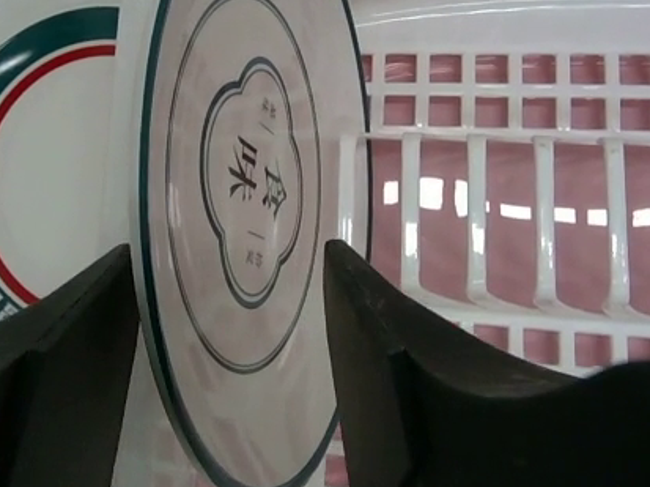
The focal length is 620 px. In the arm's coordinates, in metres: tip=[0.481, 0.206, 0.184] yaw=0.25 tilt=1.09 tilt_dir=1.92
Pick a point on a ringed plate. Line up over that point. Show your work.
Ringed plate: pixel (251, 186)
Where the gripper would land: (255, 263)
Gap right in the picture ≈ -0.001 m
Gap up in the picture ≈ 0.023 m
Picture right, in the arm's axes = (cos(yaw), sin(yaw)) = (cos(0.25), sin(0.25)) = (0.969, 0.247)
Picture up, in the arm's axes = (-sin(yaw), cos(yaw)) = (-0.247, 0.969)
Move = gap right · picture right + gap up · picture up = -0.001 · (0.969, 0.247) + 0.023 · (-0.247, 0.969) = (-0.007, 0.022) m
New position = tip + move = (0.481, 0.206) + (-0.007, 0.022) = (0.474, 0.228) m
Length of the move = √((-0.007)² + 0.022²) = 0.023 m
Lined up to begin with (within 0.02 m)? 0.023 ≥ 0.02, so no
